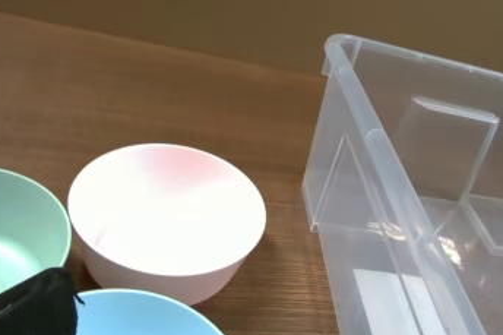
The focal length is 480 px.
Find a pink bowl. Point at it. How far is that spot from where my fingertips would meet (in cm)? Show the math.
Where the fingertips would meet: pixel (302, 292), depth ≈ 9.5 cm
Pink bowl: pixel (167, 209), depth ≈ 34.4 cm
Forward = object depth - fingertip depth = 34.4 - 9.5 = 24.9 cm
Right of the fingertips ≈ -10.0 cm
Down from the fingertips ≈ 2.8 cm
Straight-line distance = √(forward² + right² + down²) = √(24.9² + (-10.0)² + 2.8²) = 27.0 cm
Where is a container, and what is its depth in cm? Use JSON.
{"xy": [459, 201], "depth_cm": 47.8}
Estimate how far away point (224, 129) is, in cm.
47.0
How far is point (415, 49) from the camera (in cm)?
65.1
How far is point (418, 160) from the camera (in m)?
0.449
